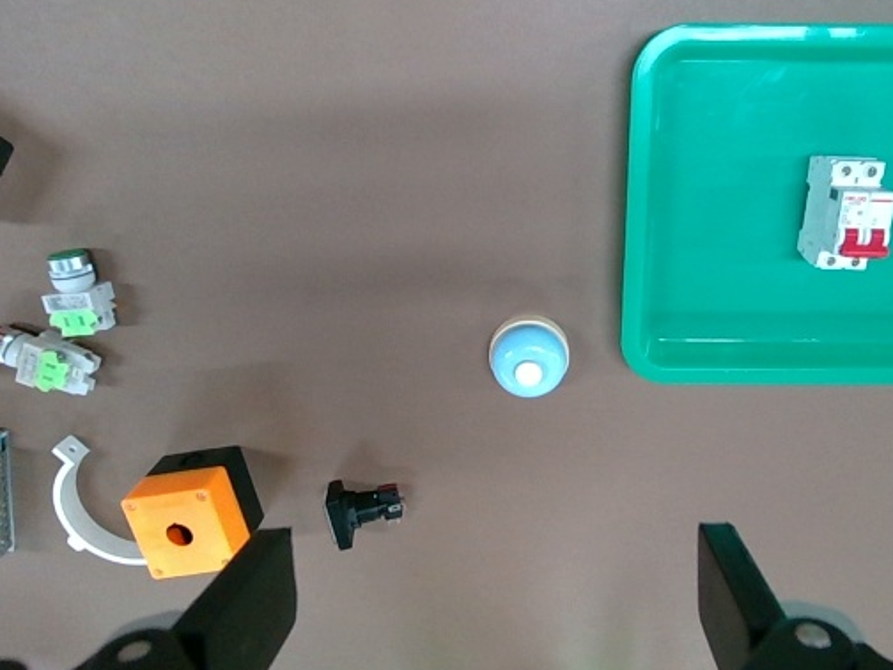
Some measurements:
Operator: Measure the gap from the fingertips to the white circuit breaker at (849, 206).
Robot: 37.7 cm
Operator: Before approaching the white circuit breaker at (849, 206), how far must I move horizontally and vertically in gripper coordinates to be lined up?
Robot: 21.8 cm right, then 8.0 cm up
